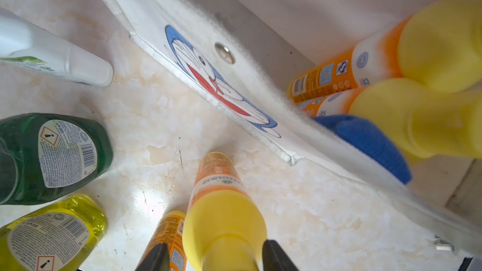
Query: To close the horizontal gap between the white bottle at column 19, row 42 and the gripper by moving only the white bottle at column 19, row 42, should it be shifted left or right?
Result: right
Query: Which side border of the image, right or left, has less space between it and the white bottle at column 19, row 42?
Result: left
